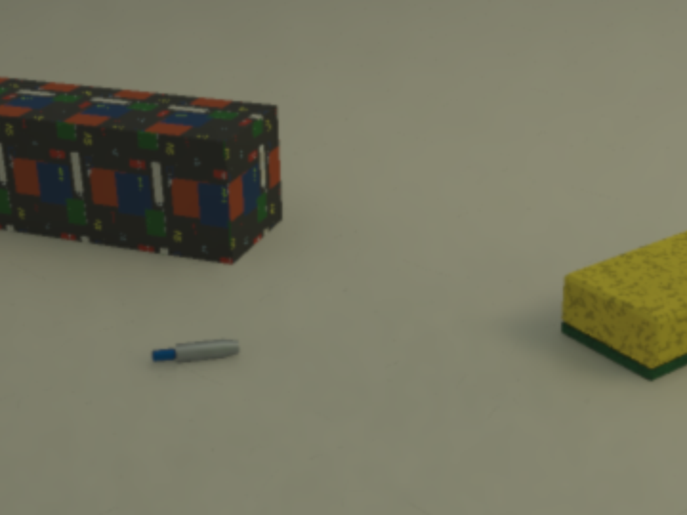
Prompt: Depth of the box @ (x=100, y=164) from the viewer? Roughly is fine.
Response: Approximately 25 inches.

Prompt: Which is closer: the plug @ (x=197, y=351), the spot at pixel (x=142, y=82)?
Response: The plug @ (x=197, y=351).

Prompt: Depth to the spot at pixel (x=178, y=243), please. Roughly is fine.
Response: Approximately 25 inches.

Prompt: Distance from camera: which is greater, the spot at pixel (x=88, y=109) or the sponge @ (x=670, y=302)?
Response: The spot at pixel (x=88, y=109).

